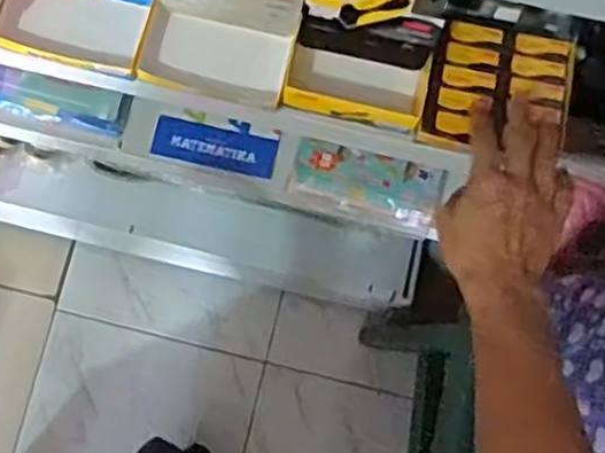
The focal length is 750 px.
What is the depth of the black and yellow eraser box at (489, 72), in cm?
68.5
